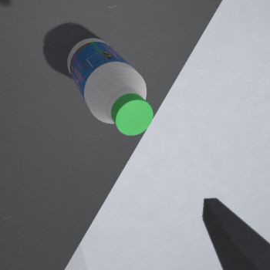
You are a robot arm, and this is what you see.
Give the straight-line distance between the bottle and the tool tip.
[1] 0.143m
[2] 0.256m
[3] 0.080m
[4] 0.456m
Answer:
1
